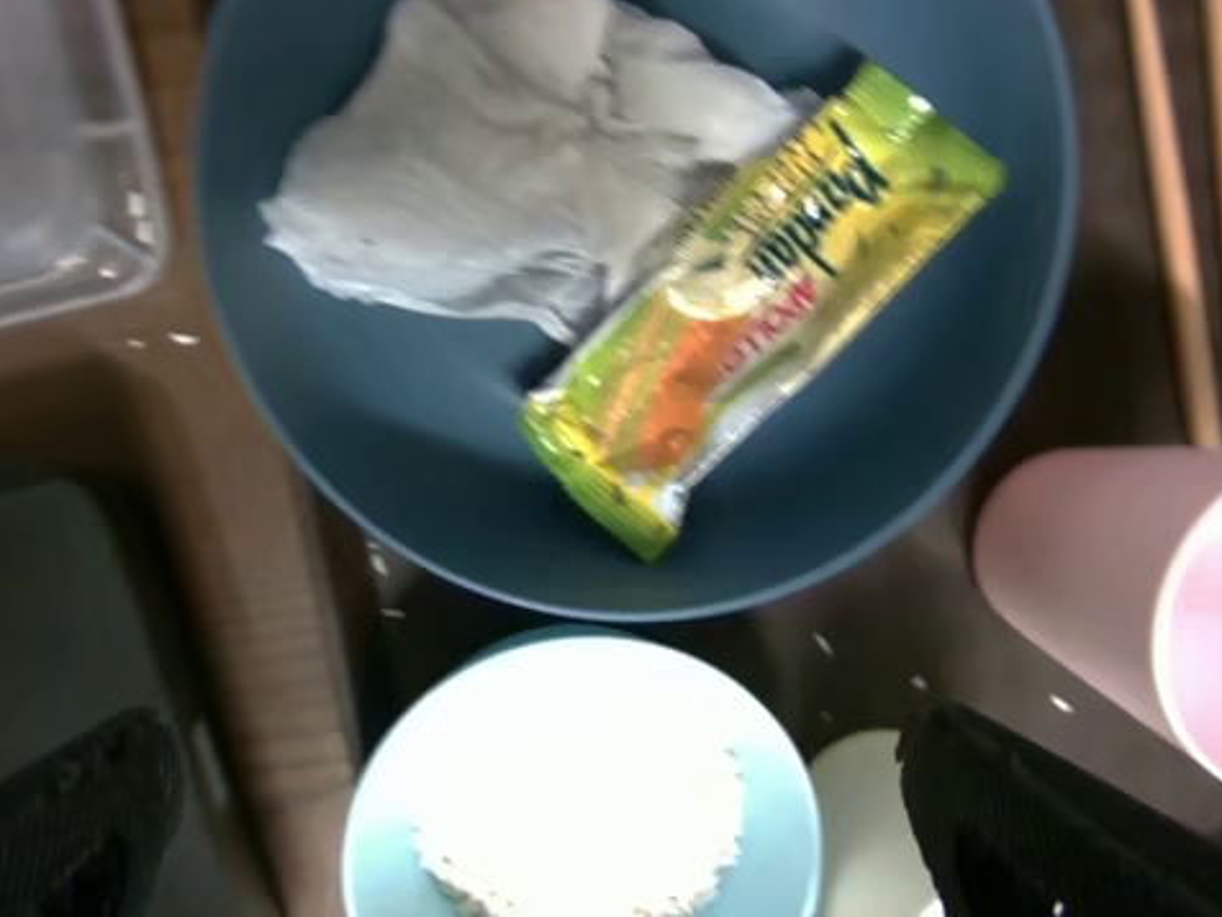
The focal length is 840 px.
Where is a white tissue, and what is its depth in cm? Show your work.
Pixel: (481, 193)
Opposite edges: (373, 67), (639, 253)
Size in the image = √((639 - 373)² + (253 - 67)²) = 325 px
Real size ≈ 8.2 cm
Distance from the camera = focal length · real size / size in the image = 840 · 8.2 / 325 = 21.2 cm
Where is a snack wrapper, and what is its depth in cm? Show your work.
Pixel: (794, 253)
Opposite edges: (570, 495), (930, 107)
Size in the image = √((930 - 570)² + (495 - 107)²) = 529 px
Real size ≈ 13.2 cm
Distance from the camera = focal length · real size / size in the image = 840 · 13.2 / 529 = 21.0 cm
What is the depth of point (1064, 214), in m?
0.19
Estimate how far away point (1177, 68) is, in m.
0.24
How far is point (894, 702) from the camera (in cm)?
25.6
